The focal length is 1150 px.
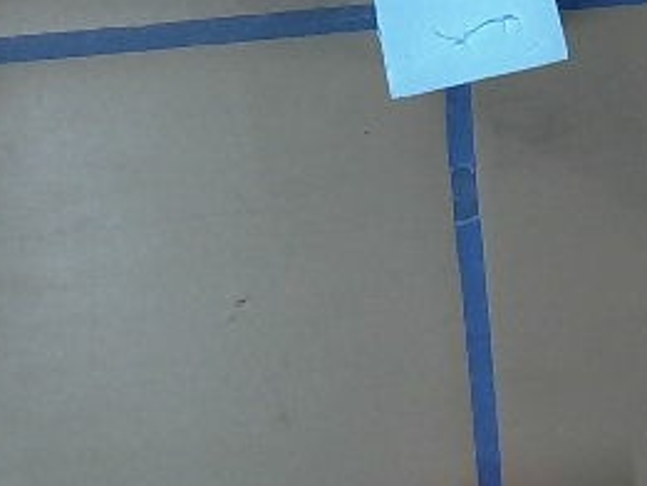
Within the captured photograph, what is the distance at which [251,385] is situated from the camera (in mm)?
483

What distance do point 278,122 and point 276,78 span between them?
0.018 meters

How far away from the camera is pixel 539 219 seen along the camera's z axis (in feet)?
1.476

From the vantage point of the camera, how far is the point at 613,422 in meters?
0.474

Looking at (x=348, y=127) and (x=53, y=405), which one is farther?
(x=53, y=405)

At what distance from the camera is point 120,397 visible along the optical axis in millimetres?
490

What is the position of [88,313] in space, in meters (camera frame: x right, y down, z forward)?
(-0.093, 0.027, 0.479)

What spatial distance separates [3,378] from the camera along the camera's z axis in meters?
0.491

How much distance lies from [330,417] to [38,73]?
7.08 inches

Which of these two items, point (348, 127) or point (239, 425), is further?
point (239, 425)

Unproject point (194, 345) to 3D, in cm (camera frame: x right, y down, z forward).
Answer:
(-5.1, 4.1, 48.0)

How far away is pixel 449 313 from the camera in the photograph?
1.528 ft

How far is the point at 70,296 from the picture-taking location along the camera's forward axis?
0.478 metres

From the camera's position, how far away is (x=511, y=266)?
18.00 inches

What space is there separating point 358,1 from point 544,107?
82mm

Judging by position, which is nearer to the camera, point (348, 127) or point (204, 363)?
point (348, 127)

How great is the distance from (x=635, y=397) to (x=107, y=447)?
0.218 metres

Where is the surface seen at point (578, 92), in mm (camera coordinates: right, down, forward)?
(98, -57, 433)

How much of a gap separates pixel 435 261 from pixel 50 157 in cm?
15.5

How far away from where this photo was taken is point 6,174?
0.464 m

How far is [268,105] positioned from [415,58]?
87 mm
